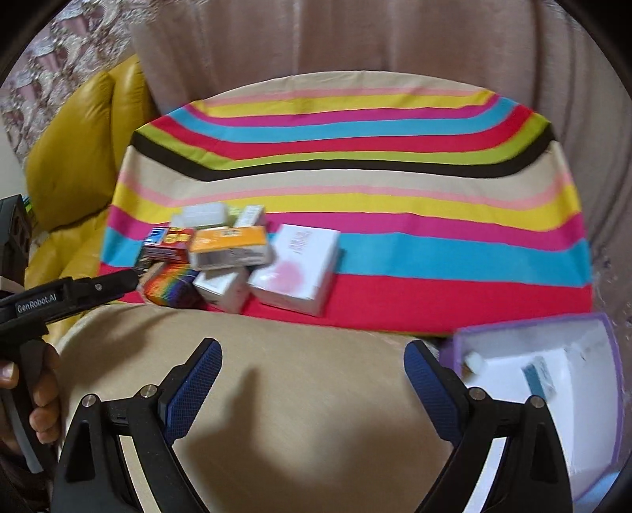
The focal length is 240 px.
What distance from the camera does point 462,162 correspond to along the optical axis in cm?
37.8

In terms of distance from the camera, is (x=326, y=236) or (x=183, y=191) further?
(x=183, y=191)

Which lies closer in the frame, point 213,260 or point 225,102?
point 213,260

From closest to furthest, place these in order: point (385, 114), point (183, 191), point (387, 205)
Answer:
point (387, 205)
point (183, 191)
point (385, 114)

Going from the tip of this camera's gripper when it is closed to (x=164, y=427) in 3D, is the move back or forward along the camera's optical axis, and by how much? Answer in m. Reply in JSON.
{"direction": "back", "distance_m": 0.076}

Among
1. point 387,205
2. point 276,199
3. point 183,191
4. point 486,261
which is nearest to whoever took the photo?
point 486,261

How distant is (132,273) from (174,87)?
1.931 ft

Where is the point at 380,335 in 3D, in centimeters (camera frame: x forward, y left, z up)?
(20.0, -6.0, -5.5)

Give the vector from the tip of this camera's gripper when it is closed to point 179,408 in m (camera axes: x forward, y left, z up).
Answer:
(-0.066, 0.046, -0.009)

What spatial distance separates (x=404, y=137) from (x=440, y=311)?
0.418 meters

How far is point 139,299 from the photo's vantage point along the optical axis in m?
0.272

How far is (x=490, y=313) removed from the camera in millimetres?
201

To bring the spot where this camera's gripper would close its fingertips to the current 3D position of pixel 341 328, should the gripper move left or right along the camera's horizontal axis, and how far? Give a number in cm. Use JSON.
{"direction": "right", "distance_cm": 2.4}

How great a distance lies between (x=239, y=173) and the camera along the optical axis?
447mm

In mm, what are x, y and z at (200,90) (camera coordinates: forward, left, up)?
(502, 324, 529)

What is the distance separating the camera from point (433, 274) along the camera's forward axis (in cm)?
24.1

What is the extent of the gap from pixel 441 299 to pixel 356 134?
430 millimetres

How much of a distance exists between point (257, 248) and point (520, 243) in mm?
345

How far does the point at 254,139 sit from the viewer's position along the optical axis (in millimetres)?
521

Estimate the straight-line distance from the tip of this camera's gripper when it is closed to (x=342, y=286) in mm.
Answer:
124

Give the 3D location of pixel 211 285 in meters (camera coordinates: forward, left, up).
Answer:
(0.216, 0.096, -0.013)

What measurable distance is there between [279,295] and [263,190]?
23.9cm

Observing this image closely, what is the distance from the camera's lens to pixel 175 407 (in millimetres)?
61

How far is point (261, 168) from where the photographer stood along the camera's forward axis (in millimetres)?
445

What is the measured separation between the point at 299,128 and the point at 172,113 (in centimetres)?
33.1

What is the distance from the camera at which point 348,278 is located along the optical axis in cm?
25.3

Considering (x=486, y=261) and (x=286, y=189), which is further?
(x=286, y=189)
